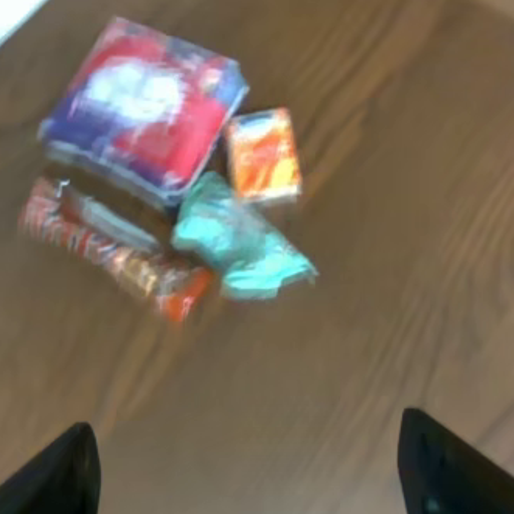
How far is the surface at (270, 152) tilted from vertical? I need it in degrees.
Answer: 83
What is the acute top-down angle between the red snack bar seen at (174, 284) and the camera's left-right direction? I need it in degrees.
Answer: 29
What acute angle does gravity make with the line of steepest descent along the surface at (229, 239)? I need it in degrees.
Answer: 80
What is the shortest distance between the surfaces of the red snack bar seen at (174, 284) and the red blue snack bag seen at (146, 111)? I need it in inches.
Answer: 1
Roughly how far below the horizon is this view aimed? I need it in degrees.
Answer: 72
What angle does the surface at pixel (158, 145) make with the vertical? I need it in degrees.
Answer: 83
